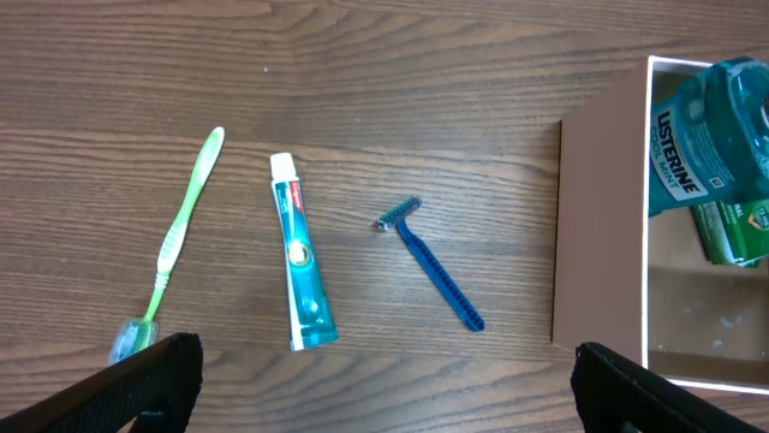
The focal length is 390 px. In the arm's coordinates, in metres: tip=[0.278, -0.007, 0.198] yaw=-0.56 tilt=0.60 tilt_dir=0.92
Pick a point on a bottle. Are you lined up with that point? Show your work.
Bottle: pixel (709, 134)
Spot straight below the gripper: (366, 301)
Gap right in the image ≈ 0.179 m
Gap up in the image ≈ 0.097 m
Image right, in the arm's axes = (cos(yaw), sin(yaw)) = (cos(-0.56), sin(-0.56)) = (0.847, -0.531)
Image up, in the arm's axes = (-sin(yaw), cos(yaw)) = (0.531, 0.847)
Move = gap right · image right + gap up · image up = 0.179 · (0.847, -0.531) + 0.097 · (0.531, 0.847) = (0.203, -0.013) m
Goal = tip + move = (0.278, -0.007) + (0.203, -0.013) = (0.481, -0.020) m
Distance to move = √(0.203² + (-0.013)²) = 0.203 m
Lined up (within 0.02 m)? 0.203 ≥ 0.02, so no
